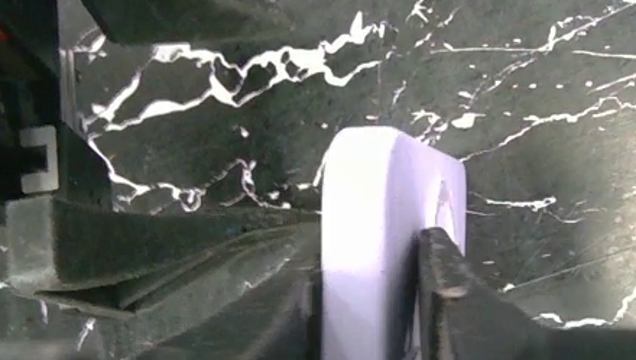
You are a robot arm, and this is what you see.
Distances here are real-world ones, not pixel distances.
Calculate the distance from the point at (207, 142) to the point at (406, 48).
0.104 m
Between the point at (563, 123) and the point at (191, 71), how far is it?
0.173 m
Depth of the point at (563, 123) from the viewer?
0.237 m
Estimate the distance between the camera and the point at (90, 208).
0.171 m
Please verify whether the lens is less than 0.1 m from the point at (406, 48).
No
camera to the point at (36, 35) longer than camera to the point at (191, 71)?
No
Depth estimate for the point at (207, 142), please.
0.302 m
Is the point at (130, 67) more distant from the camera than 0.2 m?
Yes
